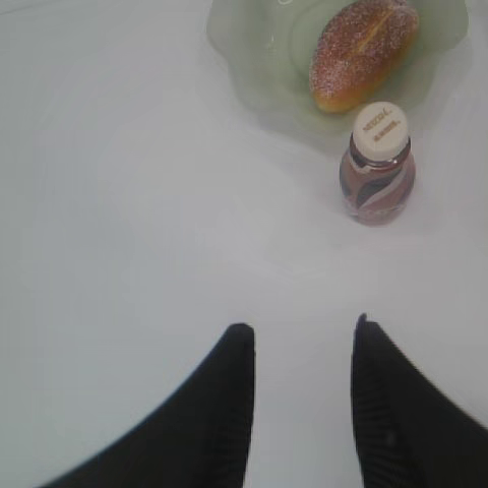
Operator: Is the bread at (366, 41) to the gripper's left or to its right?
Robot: right
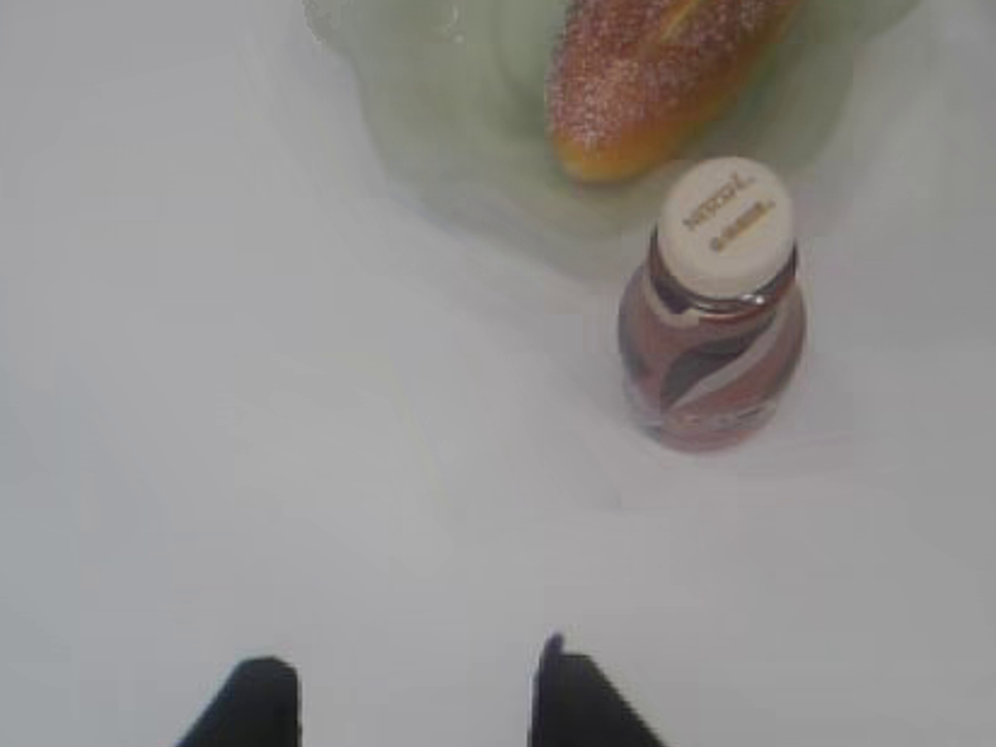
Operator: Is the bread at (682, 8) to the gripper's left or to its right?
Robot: right
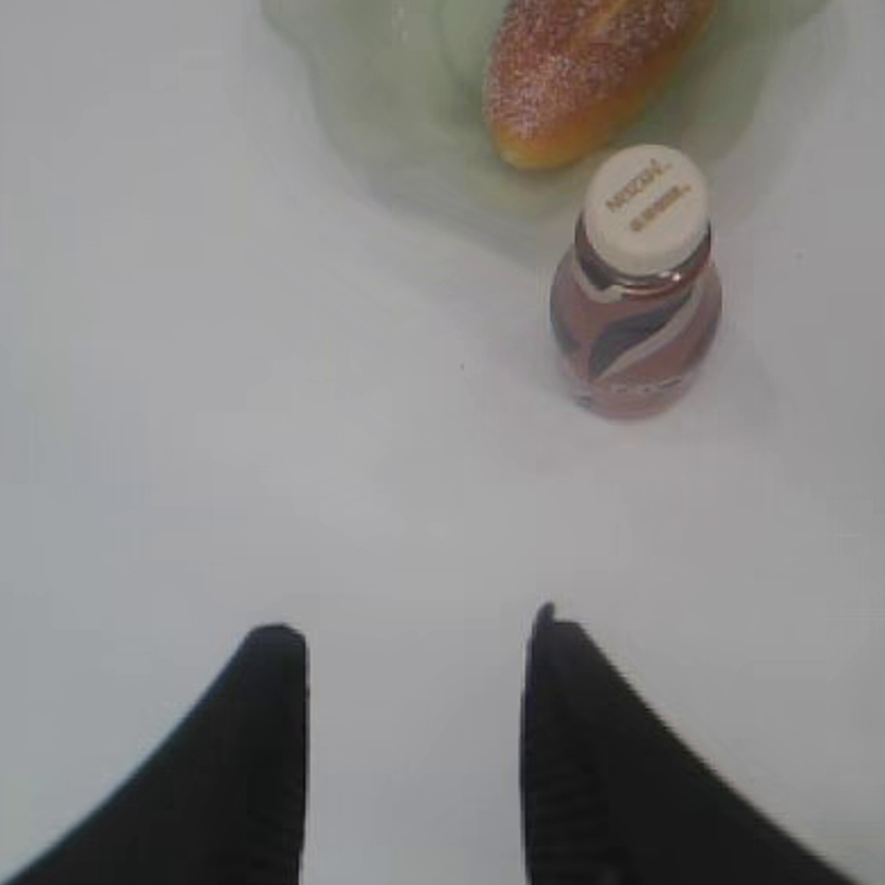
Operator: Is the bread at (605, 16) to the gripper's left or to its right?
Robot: right
